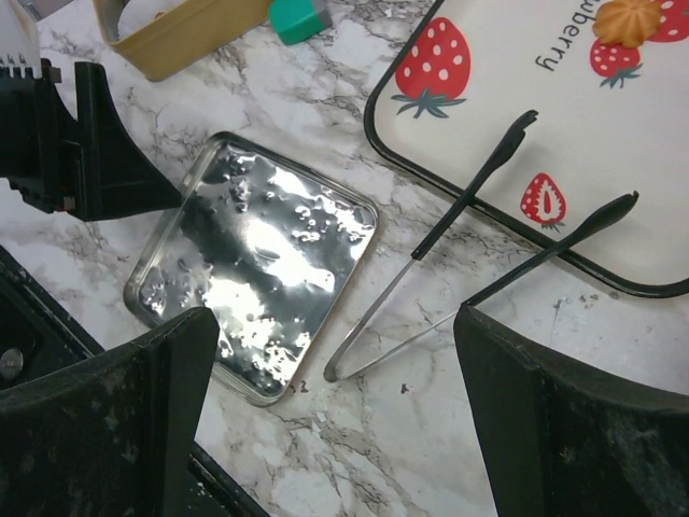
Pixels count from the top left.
> depth of the teal block
(a) 10.1 cm
(b) 37.1 cm
(c) 24.0 cm
(d) 15.6 cm
b
> side-to-side offset of the teal block from fingertips
(a) right: 3.5 cm
(b) left: 3.5 cm
b
